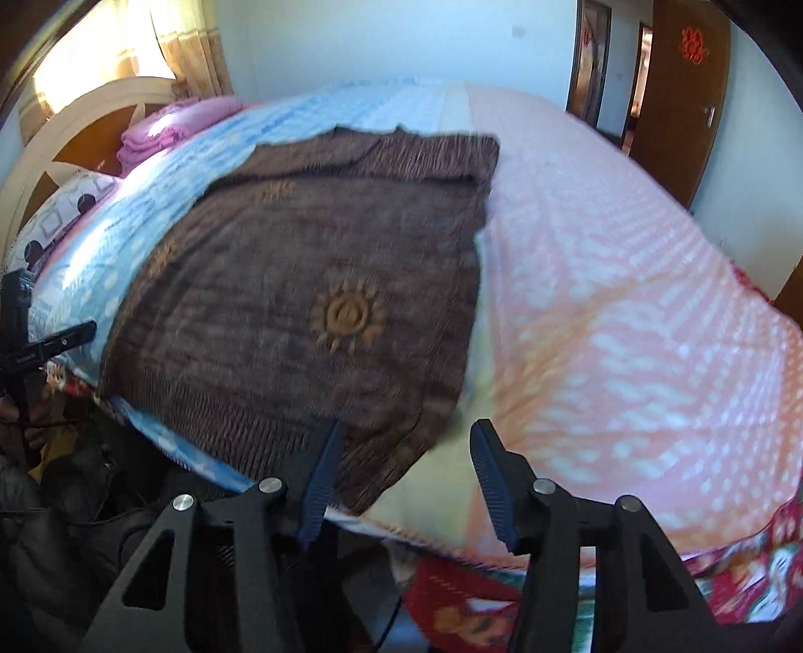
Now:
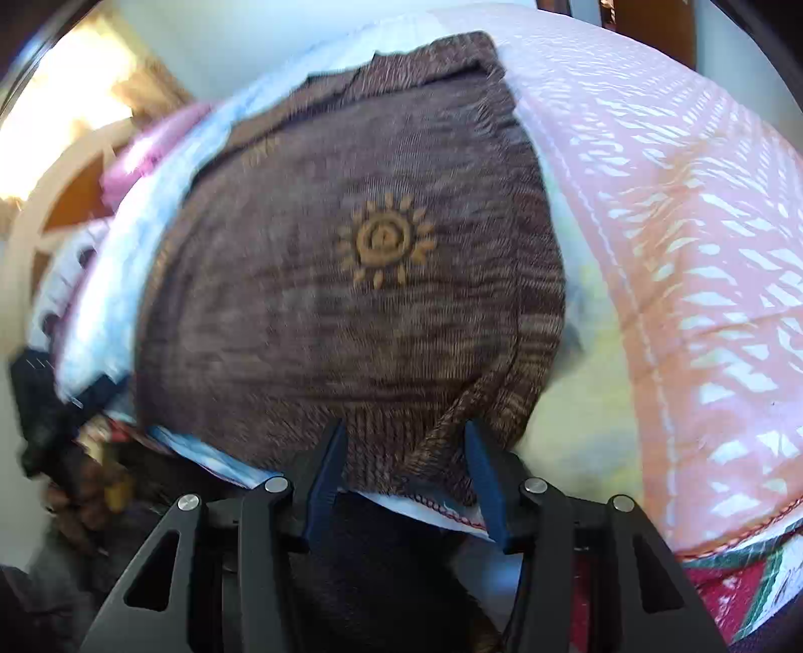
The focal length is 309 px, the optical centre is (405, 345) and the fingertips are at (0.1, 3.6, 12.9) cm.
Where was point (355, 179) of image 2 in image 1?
[341, 258]
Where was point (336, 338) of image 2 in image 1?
[295, 377]
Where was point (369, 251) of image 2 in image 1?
[334, 321]
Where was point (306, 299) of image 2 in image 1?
[280, 341]
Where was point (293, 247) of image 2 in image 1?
[280, 297]
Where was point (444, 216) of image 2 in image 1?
[395, 311]
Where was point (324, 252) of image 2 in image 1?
[302, 310]
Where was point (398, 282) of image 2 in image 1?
[348, 350]
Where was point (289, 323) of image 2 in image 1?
[262, 354]
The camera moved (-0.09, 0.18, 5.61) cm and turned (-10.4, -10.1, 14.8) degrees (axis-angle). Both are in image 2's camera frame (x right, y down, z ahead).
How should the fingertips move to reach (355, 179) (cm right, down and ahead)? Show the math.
Match in image 1: (341, 258)
Lens distortion: too large to triangulate
Depth by eye ~ 17.2 cm
Right of the camera ~ -3.1 cm
Down from the camera ~ -10.4 cm
Offset = (right, down, depth) - fingertips = (-3.1, -10.4, 17.2) - (0.1, 3.6, 12.9) = (-3.2, -14.0, 4.3) cm
Between the fingers? no
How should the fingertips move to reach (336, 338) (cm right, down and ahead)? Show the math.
Match in image 1: (295, 377)
Lens distortion: too large to triangulate
Depth by eye ~ 14.6 cm
Right of the camera = (x - centre x) * depth / focal length = (336 - 405) * 14.6 / 309 = -3.3 cm
Down from the camera = (y - centre y) * depth / focal length = (338 - 345) * 14.6 / 309 = -0.3 cm
Offset = (right, down, depth) - fingertips = (-3.3, -0.3, 14.6) - (0.1, 3.6, 12.9) = (-3.4, -3.9, 1.7) cm
Between the fingers? no
